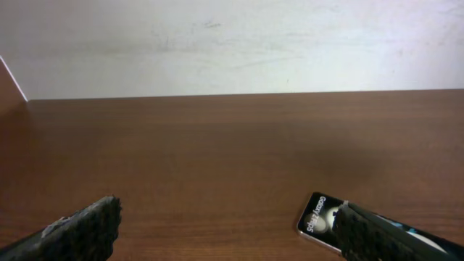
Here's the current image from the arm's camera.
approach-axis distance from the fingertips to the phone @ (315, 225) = 0.12 m
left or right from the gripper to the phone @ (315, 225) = right
